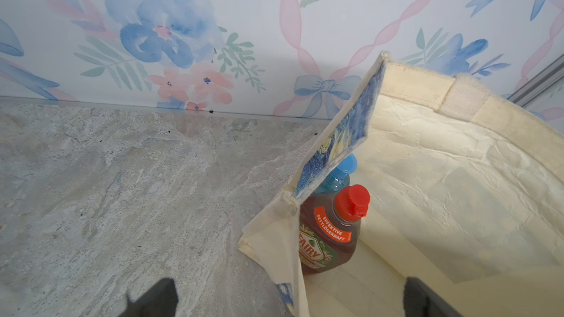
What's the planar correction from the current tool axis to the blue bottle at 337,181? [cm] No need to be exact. To center the blue bottle at 337,181 on the tool axis, the gripper moves 6 cm right and 8 cm down.
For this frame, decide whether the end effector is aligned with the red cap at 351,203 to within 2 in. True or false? false
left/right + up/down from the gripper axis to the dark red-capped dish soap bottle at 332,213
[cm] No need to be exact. The alignment correction needed for the dark red-capped dish soap bottle at 332,213 in gripper coordinates is 4 cm right and 7 cm down.
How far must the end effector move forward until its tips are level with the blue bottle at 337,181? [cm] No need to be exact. 19 cm.
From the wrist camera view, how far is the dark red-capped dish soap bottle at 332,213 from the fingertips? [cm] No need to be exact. 15 cm away.
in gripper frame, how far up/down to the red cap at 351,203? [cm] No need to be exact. In gripper coordinates, the vertical correction needed to align with the red cap at 351,203 is 5 cm down.
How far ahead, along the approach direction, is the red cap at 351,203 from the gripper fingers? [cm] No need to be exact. That'd be 11 cm.
